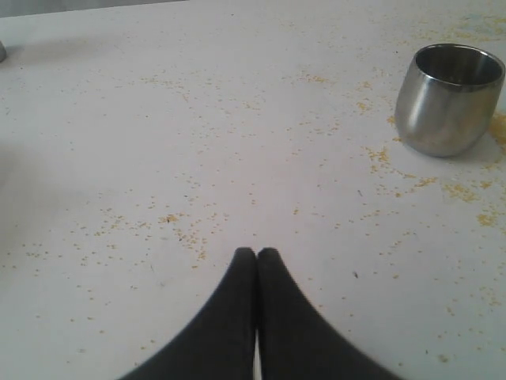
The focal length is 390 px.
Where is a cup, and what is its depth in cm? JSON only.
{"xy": [451, 90], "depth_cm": 29.2}
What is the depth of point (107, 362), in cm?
22.8
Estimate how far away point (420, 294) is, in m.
0.249
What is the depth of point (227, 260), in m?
0.274
